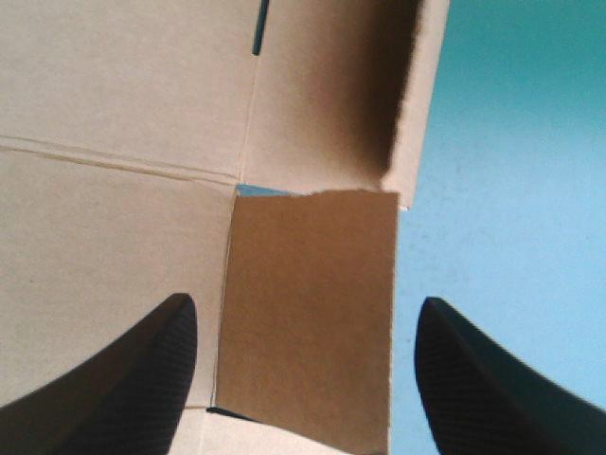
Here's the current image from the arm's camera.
- How far is the box at (142,106) from my fingertips?
[A] 0.054 m
[B] 0.257 m
[C] 0.118 m
[D] 0.025 m
- [C]
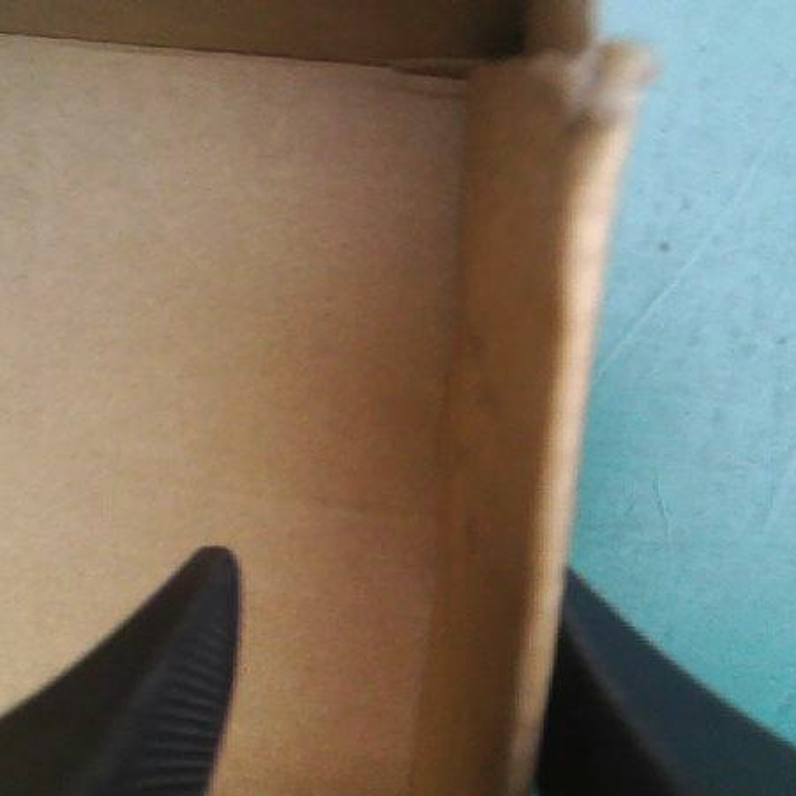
- How far is the box at (173,277) from my fingertips?
[A] 0.097 m
[B] 0.064 m
- [A]
